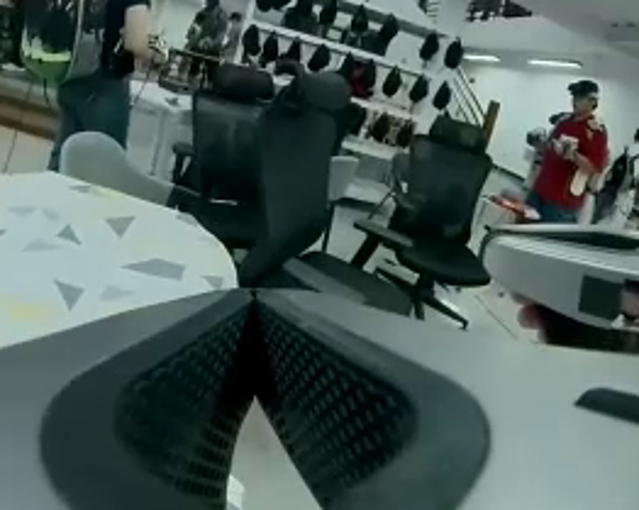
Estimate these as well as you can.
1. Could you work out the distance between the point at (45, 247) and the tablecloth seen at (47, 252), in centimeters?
1.5cm.
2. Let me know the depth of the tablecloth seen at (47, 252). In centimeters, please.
59.0cm.
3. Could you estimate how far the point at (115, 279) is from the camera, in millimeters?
619mm.
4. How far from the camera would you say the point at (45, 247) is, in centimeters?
59.5cm.
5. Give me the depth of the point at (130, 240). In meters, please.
0.729m.
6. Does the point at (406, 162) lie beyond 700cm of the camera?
Nope.
